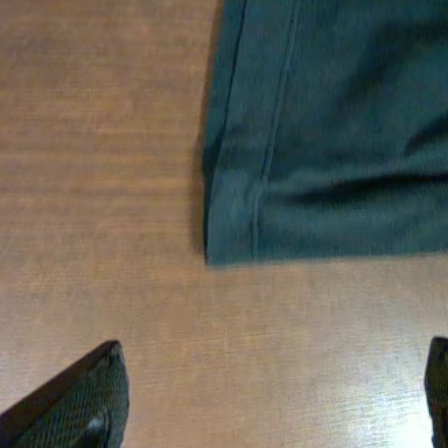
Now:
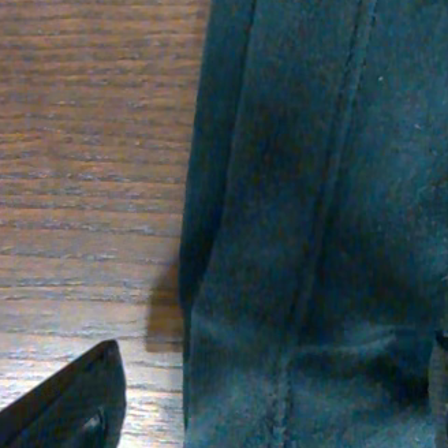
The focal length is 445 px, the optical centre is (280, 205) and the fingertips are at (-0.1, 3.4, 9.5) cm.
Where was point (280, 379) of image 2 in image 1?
[257, 201]
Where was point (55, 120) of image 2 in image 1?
[134, 80]
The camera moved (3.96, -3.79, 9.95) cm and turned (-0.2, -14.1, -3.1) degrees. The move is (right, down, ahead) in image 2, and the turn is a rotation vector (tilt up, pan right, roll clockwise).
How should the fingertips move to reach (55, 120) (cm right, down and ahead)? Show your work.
Match in image 1: (134, 80)
Lens distortion: small
Without the rotation = (134, 80) rotated by (0.2, 14.1, 3.1) degrees = (255, 80)
Shift in x = 255 - 55 = 200 px
Pixels from centre = 255 - 280 = -25 px
Depth = (focal length × move right - pixels from centre × move ahead) / shift = (445 × 3.96 - (-25) × 9.95) / 200 = (1762.2 - (-248.75)) / 200 = 2010.95 / 200 = 10.1 cm
Right of the camera = (x - centre x) × depth / focal length = (55 - 280) × 10.1 / 445 = -5.1 cm
Down from the camera = (y - centre y) × depth / focal length = (120 - 205) × 10.1 / 445 = -1.9 cm
From the fingertips = (right, down, depth) - fingertips = (-5.1, -1.9, 10.1) - (-0.1, 3.4, 9.5) = (-5.0, -5.3, 0.6) cm
Between the fingers? no
